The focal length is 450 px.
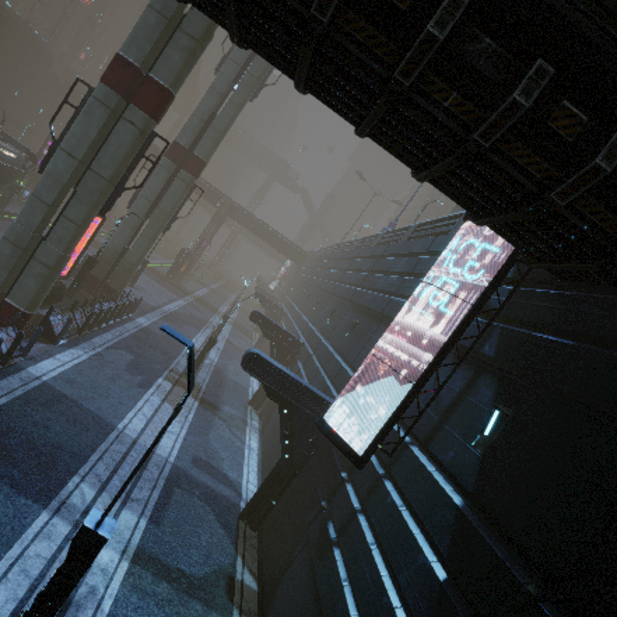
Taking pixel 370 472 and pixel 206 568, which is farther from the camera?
pixel 206 568

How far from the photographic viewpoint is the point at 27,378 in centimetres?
1352

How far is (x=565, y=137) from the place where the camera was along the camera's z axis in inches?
237

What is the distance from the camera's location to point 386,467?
33.3 ft

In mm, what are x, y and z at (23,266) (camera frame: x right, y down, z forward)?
(-10215, -1487, 15217)

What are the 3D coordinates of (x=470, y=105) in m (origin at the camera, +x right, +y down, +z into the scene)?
(2.08, -2.63, 6.08)

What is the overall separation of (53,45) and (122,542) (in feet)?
259

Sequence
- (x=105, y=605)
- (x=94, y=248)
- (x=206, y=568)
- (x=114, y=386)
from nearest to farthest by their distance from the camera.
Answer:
(x=105, y=605), (x=206, y=568), (x=114, y=386), (x=94, y=248)

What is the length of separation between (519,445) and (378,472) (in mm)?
3617

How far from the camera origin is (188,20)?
1447cm

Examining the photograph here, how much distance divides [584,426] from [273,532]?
1016cm

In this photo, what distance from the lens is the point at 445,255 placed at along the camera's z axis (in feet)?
51.8

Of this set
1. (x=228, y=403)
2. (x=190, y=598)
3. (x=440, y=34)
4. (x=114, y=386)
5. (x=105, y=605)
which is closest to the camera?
(x=440, y=34)

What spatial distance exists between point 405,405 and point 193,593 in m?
6.64

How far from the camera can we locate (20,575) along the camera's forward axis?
7726 millimetres

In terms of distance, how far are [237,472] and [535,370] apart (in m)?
12.7

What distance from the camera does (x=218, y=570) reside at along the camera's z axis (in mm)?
11519

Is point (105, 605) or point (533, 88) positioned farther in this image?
point (105, 605)

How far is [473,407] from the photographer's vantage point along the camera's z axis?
359 inches

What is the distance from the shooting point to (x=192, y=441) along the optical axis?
56.4 ft

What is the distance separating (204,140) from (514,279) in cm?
2001

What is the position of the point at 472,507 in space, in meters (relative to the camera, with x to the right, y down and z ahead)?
(2.68, 3.30, 7.59)

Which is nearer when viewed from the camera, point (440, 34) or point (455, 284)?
point (440, 34)
